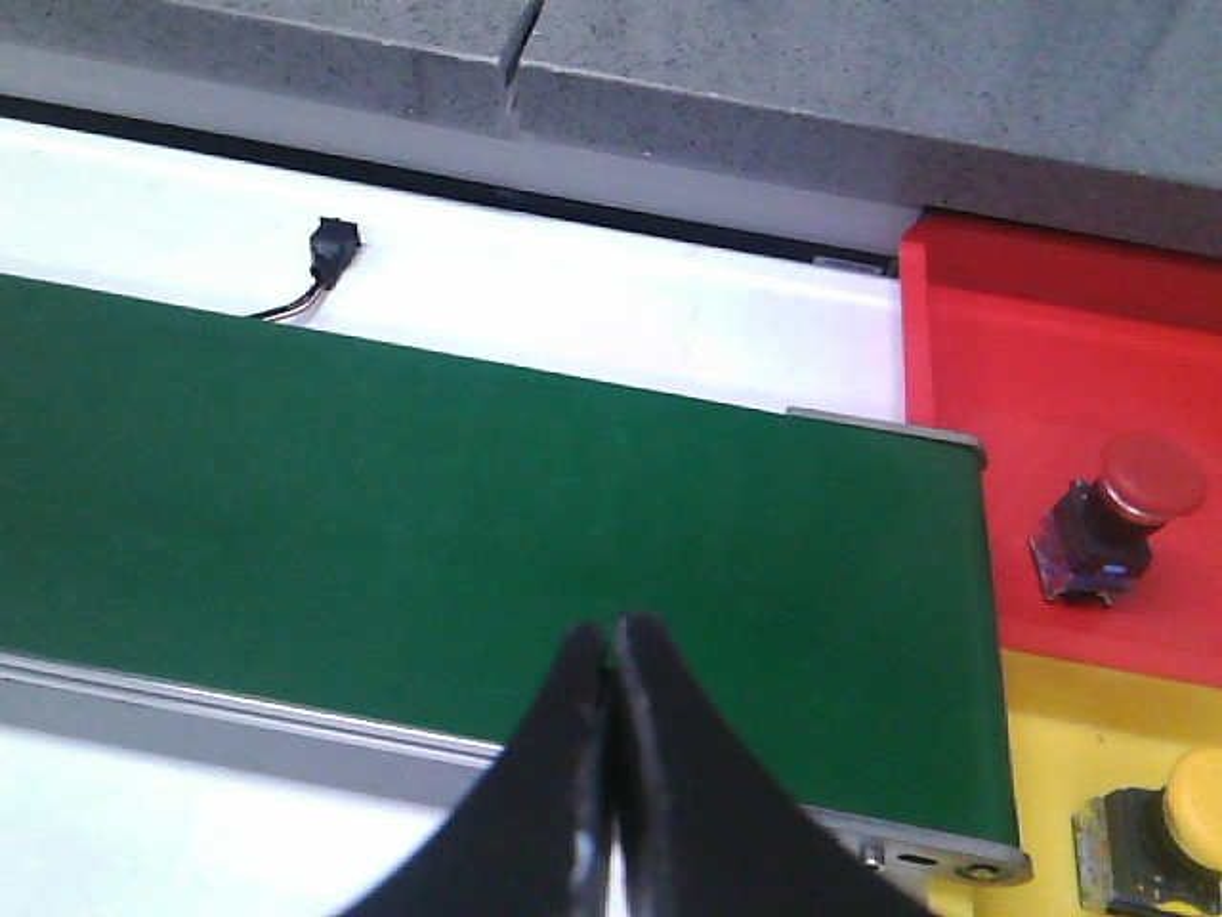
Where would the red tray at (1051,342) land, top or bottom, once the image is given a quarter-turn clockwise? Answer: Bottom.
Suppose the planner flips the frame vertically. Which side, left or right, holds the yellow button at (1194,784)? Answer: Right.
